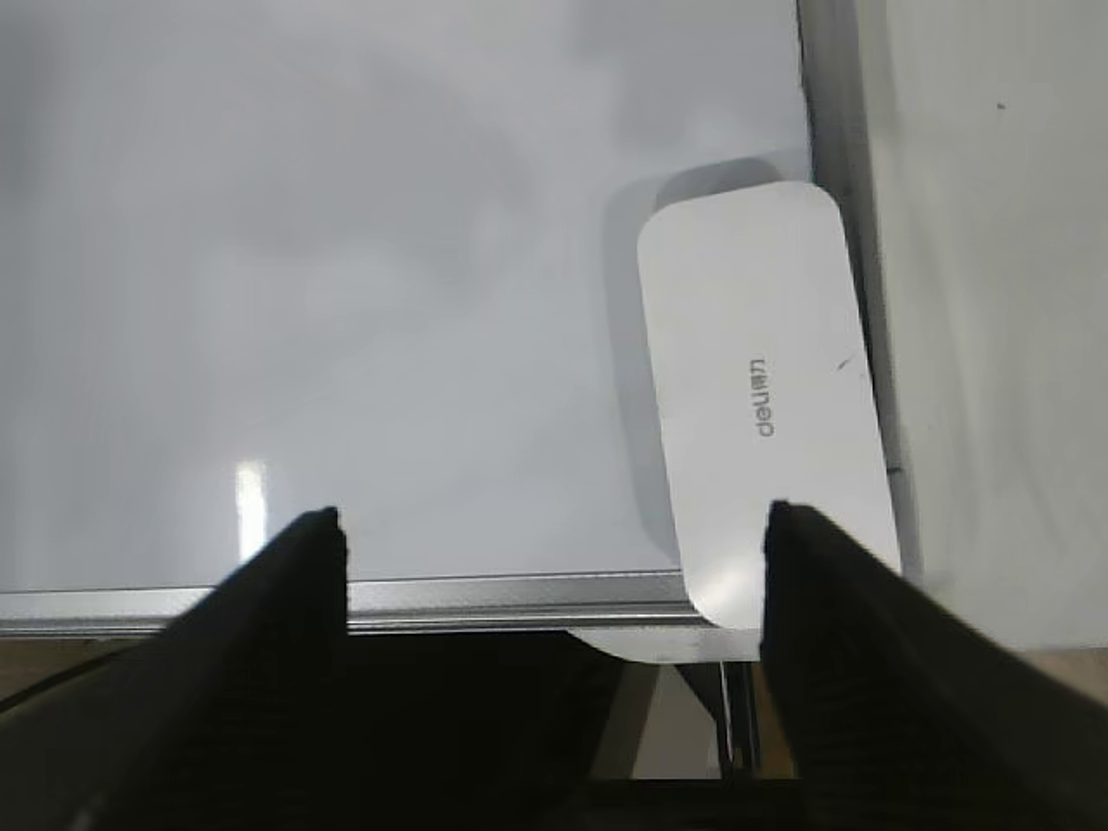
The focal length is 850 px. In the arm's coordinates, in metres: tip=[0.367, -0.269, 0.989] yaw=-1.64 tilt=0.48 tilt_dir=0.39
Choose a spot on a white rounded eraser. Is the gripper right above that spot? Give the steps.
White rounded eraser: pixel (766, 421)
Going straight down, the gripper lands at: (652, 456)
Offset right in the image ~ 0.036 m
Offset up in the image ~ 0.014 m
Image right, in the arm's axes = (cos(yaw), sin(yaw)) = (cos(-1.64), sin(-1.64)) = (-0.069, -0.998)
Image up, in the arm's axes = (-sin(yaw), cos(yaw)) = (0.998, -0.069)
Move = offset right * image right + offset up * image up = 0.036 * (-0.069, -0.998) + 0.014 * (0.998, -0.069) = (0.011, -0.037) m
Target = tip + move = (0.367, -0.269) + (0.011, -0.037) = (0.378, -0.306) m
Distance to move = sqrt(0.011**2 + (-0.037)**2) = 0.039 m
Lined up (within 0.02 m)? 0.039 >= 0.02, so no
